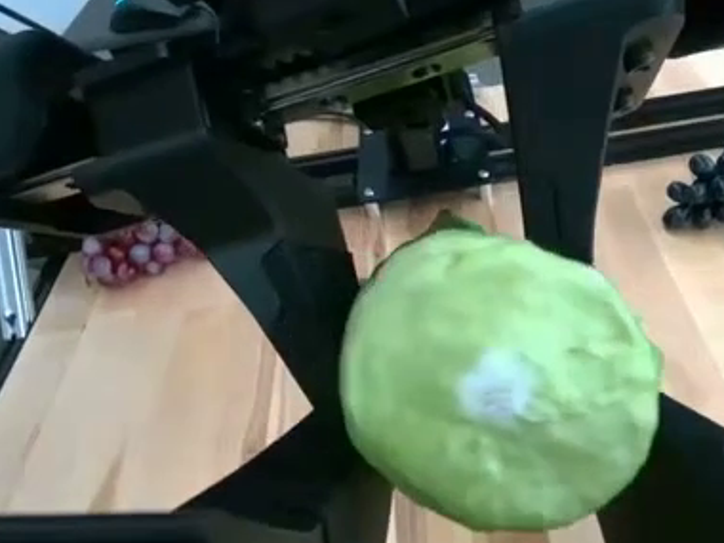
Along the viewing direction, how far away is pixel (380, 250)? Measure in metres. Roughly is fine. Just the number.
0.55
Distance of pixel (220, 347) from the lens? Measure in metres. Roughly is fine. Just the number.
0.51
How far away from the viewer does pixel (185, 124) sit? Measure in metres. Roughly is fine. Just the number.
0.12
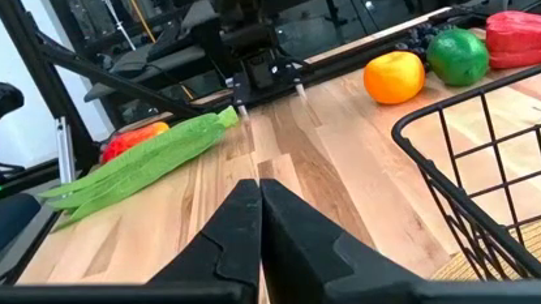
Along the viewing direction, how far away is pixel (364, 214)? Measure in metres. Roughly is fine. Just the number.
0.40
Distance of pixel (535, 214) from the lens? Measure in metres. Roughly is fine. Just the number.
0.34
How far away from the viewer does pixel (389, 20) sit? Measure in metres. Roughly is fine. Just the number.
3.75
